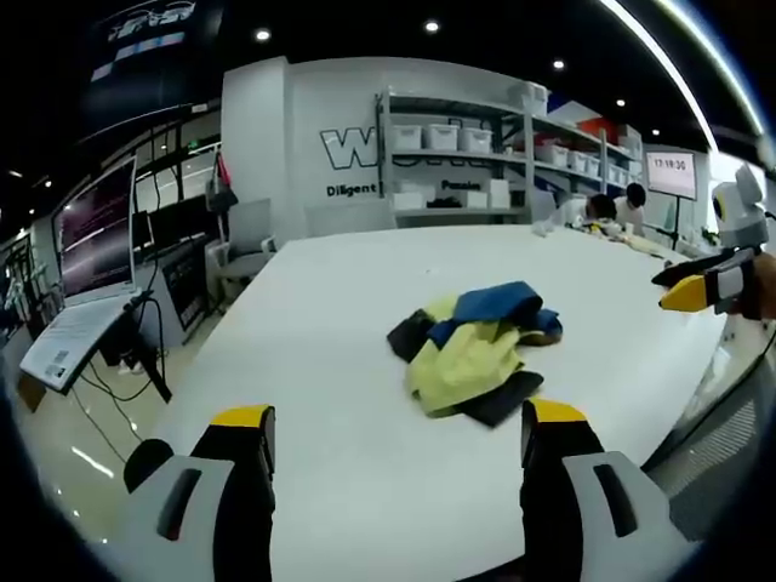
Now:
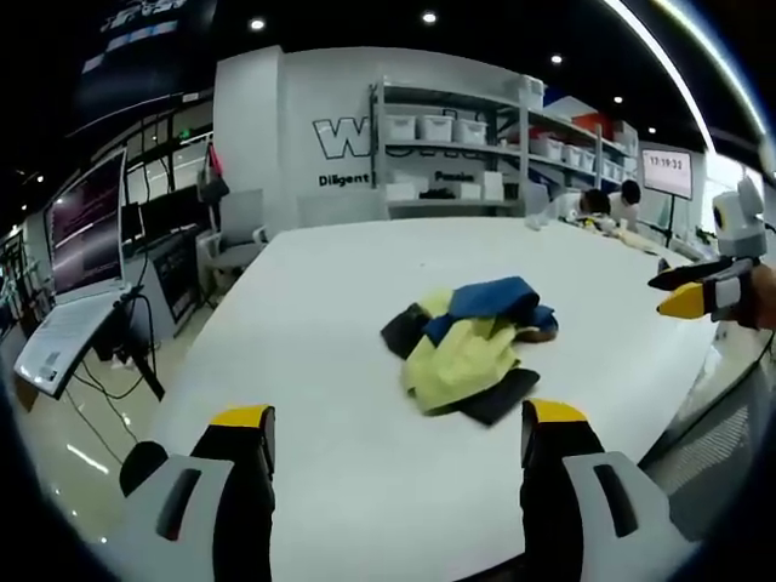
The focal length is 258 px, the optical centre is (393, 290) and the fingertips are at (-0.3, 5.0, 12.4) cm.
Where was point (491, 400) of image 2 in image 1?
[496, 403]
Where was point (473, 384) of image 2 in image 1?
[476, 386]
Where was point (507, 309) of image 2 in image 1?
[510, 313]
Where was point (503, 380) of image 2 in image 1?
[507, 382]
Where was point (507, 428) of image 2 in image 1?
[509, 429]
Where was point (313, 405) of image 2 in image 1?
[316, 408]
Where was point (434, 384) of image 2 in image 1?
[438, 385]
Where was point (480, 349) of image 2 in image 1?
[484, 352]
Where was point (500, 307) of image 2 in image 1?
[504, 311]
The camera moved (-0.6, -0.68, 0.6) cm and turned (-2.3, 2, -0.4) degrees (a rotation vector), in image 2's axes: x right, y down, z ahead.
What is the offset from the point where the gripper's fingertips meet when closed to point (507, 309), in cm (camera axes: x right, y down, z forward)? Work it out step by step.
Match in image 1: (510, 313)
Lens distortion: small
Corrected for the turn = (510, 313) rotated by (2.3, -2, 0.4) degrees = (499, 303)
Disparity in x = 499 − 507 = -8 px, too small to triangulate
Depth ≈ 32.4 cm
Right of the camera ≈ 15.4 cm
Down from the camera ≈ 2.6 cm
From the fingertips = (right, down, depth) − fingertips = (15.4, 2.6, 32.4) − (-0.3, 5.0, 12.4) = (15.7, -2.4, 20.0) cm
Between the fingers? no
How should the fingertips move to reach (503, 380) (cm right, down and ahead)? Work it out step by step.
Match in image 1: (507, 382)
Lens distortion: too large to triangulate
Depth ≈ 27.4 cm
Right of the camera ≈ 13.2 cm
Down from the camera ≈ 10.7 cm
From the fingertips = (right, down, depth) − fingertips = (13.2, 10.7, 27.4) − (-0.3, 5.0, 12.4) = (13.5, 5.7, 15.0) cm
Between the fingers? no
